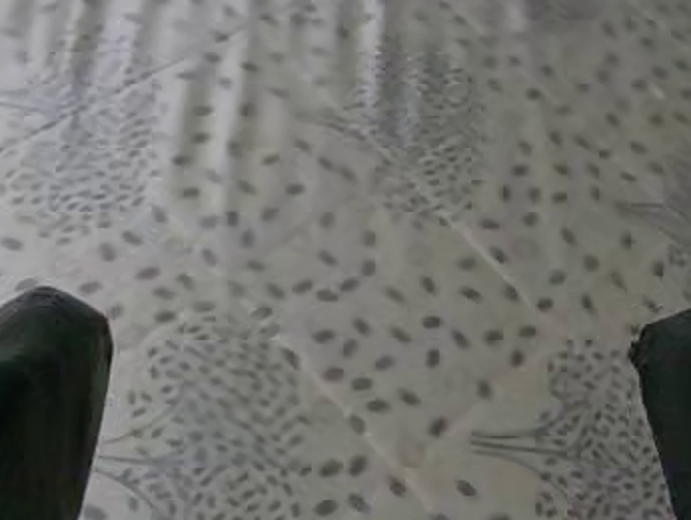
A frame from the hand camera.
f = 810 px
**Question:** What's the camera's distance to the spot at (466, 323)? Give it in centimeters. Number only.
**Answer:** 35.9

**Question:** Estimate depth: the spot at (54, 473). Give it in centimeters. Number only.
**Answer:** 7.9

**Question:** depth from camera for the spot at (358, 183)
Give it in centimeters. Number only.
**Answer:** 37.8

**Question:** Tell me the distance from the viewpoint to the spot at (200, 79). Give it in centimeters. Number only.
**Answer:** 38.2

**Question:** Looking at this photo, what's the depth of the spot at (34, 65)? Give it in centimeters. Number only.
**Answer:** 36.5

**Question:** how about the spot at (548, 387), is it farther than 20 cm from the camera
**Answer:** yes

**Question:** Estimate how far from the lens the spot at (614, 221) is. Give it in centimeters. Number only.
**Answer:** 40.6

